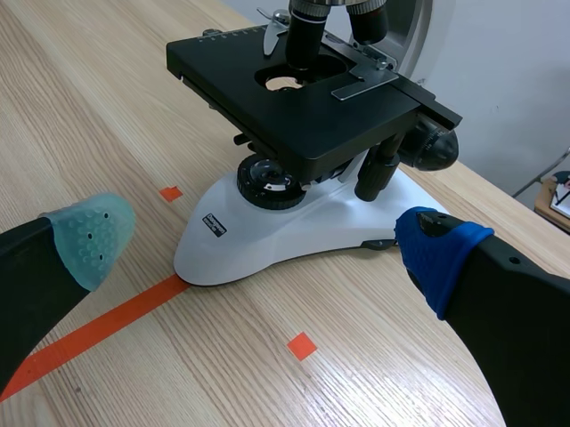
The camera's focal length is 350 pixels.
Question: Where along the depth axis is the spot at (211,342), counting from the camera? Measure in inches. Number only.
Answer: 11.4

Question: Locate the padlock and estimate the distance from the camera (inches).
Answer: Not in view.

